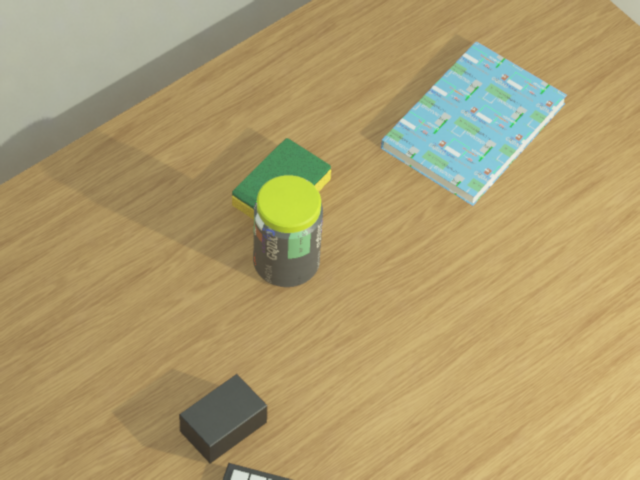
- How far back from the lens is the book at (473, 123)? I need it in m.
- 2.5 metres
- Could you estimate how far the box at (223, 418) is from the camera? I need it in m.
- 2.2 metres
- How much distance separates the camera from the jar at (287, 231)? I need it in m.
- 2.3 metres
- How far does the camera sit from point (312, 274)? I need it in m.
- 2.3 metres
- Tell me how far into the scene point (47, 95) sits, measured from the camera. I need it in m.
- 2.5 metres
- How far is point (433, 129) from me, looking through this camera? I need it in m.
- 2.5 metres
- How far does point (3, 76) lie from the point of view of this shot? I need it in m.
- 2.4 metres
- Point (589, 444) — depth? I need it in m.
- 2.2 metres
